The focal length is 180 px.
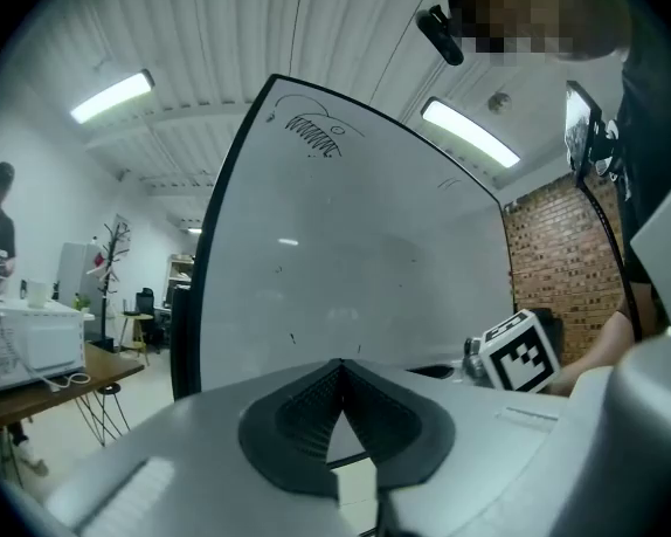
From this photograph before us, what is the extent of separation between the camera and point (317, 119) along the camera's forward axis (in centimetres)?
34.7

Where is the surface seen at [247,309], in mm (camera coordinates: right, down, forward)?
(-127, 58, 236)

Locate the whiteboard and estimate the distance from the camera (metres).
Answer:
[343, 248], 0.312 metres

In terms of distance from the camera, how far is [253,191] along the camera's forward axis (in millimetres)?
267

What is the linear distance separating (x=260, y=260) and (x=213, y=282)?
0.075 meters

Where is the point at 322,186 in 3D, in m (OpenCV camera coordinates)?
(-0.026, -0.155, 0.318)

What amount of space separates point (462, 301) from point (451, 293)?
61 mm

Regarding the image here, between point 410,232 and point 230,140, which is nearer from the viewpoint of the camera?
point 410,232

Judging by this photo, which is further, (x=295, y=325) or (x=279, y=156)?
(x=279, y=156)

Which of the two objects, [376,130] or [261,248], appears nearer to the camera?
[261,248]

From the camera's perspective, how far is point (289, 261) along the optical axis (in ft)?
0.892

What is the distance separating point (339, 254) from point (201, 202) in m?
3.759

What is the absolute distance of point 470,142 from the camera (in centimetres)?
111.4

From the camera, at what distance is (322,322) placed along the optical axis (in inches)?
10.79

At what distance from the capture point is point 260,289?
0.248 m

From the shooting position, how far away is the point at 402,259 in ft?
1.195

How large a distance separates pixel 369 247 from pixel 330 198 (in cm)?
12.0

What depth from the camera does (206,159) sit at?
74.51 inches
